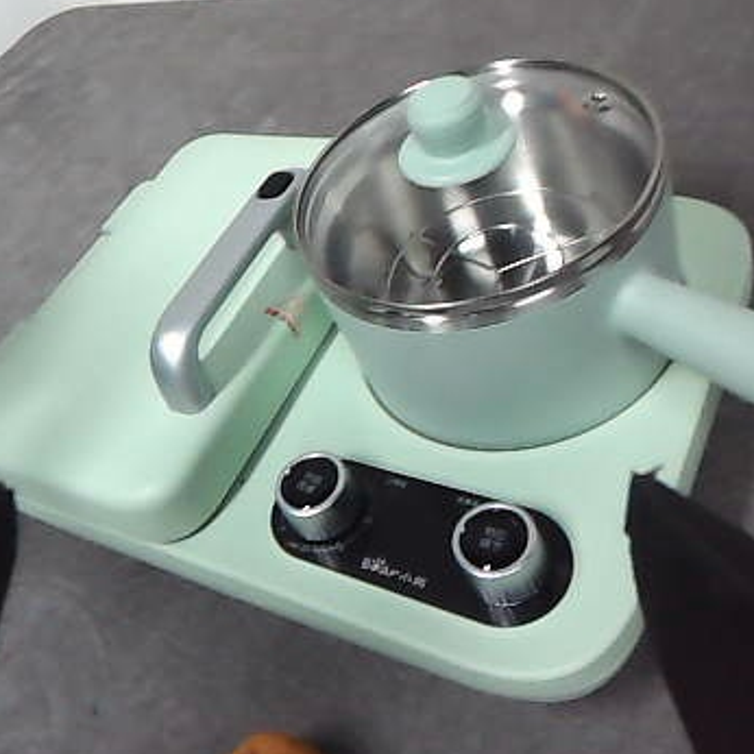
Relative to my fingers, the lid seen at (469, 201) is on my right.
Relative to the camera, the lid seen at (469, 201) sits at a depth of forty centimetres.
